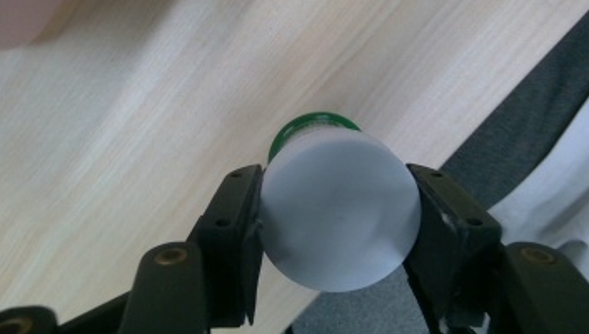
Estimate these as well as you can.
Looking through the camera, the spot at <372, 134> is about 0.197m away.
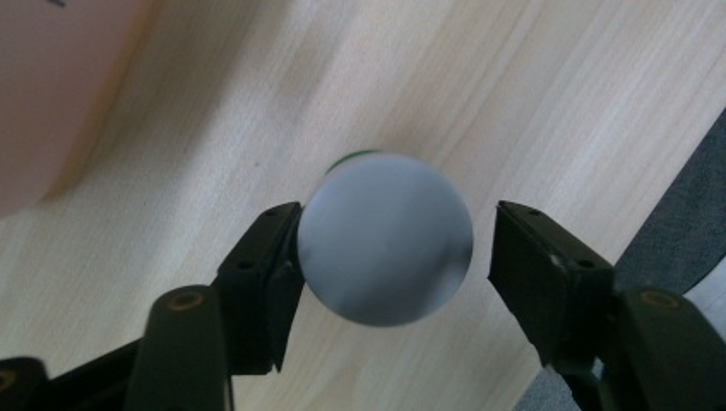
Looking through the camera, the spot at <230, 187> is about 0.134m away.
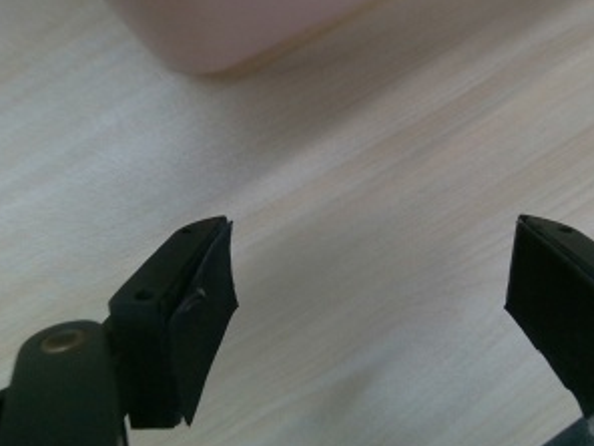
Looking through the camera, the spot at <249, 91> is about 0.161m away.
